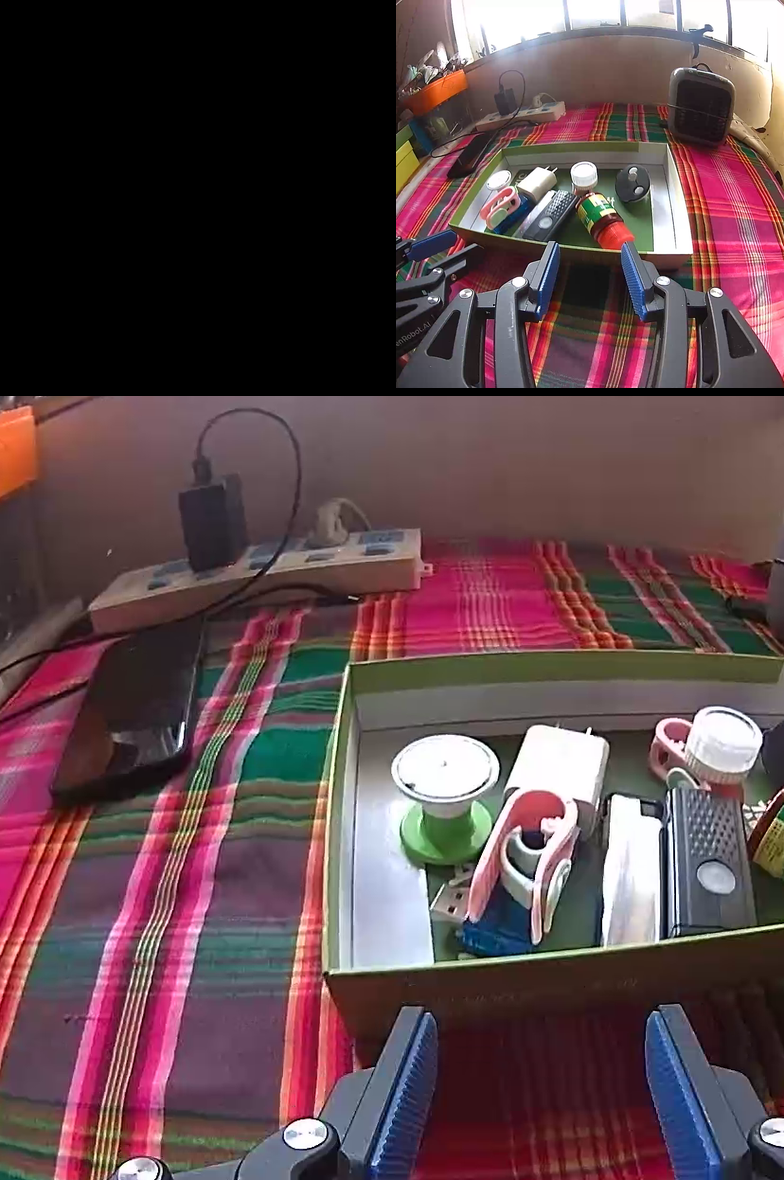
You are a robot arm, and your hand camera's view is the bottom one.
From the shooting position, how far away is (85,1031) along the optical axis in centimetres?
16.5

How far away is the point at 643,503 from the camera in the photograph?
43.8 cm

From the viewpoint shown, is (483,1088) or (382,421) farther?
(382,421)

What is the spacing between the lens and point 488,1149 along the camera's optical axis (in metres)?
0.126

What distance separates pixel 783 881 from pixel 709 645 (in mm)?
203

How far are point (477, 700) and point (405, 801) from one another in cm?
5.9

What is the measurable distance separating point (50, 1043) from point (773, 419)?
63.2 cm

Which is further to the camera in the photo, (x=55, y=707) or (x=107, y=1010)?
(x=55, y=707)

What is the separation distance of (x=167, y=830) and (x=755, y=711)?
27.6 cm

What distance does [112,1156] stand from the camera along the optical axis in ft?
0.434

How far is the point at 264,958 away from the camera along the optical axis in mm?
179

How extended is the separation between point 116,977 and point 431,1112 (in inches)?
4.62

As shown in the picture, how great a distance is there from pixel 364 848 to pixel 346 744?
0.133ft

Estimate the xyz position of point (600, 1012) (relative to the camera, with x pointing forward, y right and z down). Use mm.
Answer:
(149, 58, 64)

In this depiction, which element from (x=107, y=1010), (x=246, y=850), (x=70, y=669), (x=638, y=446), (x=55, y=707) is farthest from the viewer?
(x=638, y=446)

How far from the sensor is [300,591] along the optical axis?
39.1cm

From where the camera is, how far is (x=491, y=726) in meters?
0.252

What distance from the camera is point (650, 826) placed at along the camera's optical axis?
0.186 metres

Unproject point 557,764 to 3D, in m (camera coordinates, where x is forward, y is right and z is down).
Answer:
(0.201, 0.058, -0.009)

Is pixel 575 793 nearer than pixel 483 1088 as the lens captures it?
No

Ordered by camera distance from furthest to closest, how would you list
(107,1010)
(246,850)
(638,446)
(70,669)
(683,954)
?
1. (638,446)
2. (70,669)
3. (246,850)
4. (107,1010)
5. (683,954)

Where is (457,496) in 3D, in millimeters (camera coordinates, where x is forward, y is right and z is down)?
(456, 42, -251)

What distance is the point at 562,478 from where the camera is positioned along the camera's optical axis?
0.436 metres
